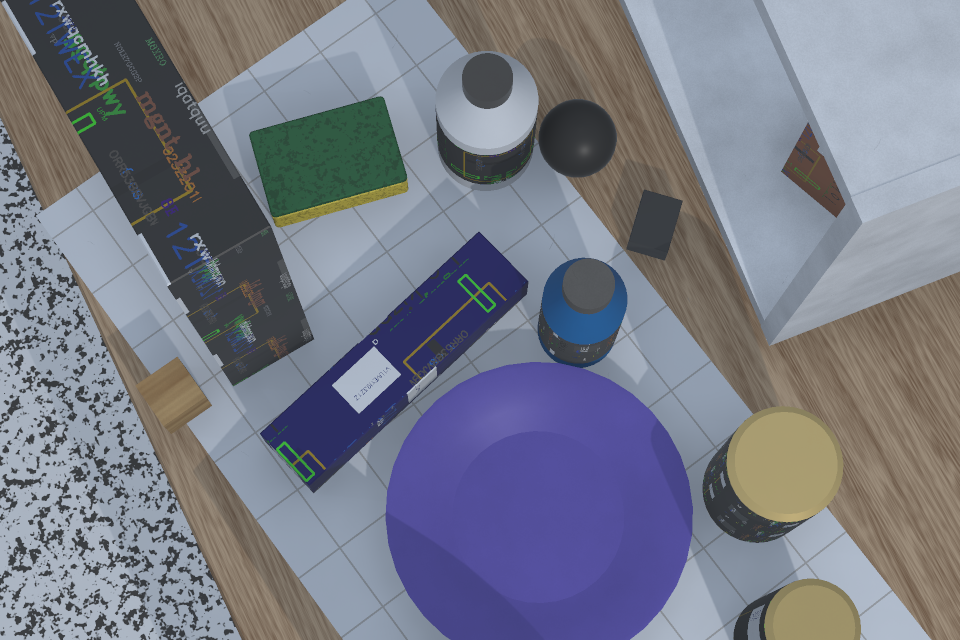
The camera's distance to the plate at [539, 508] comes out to 1.180 m.
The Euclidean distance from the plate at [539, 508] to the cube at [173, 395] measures 0.237 m.
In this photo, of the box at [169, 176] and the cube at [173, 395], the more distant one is the cube.
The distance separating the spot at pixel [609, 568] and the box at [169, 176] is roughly 0.396 m.
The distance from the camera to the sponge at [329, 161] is 1.200 m.
